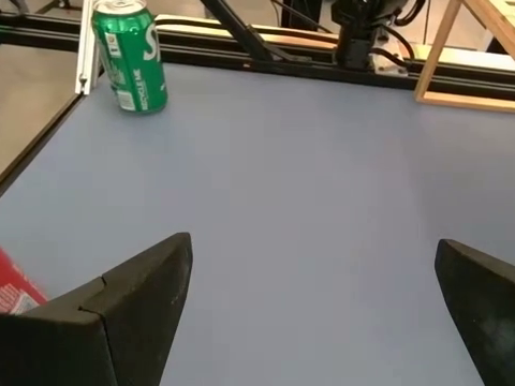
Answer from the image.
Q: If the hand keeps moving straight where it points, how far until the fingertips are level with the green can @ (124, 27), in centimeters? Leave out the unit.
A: 30.1
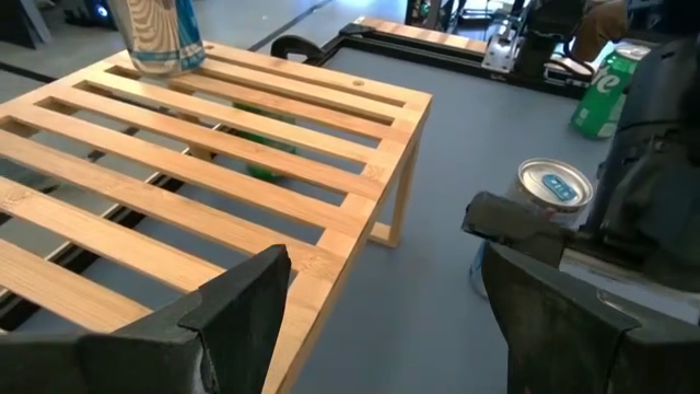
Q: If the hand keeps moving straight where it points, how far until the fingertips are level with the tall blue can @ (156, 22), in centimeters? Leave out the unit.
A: 17.0
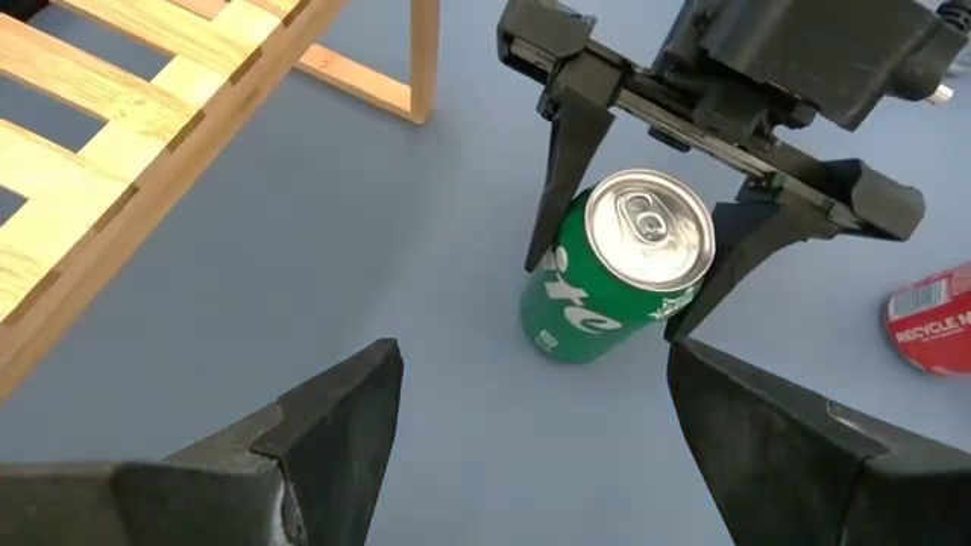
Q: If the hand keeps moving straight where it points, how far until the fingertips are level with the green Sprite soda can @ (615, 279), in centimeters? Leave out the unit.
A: 8.5
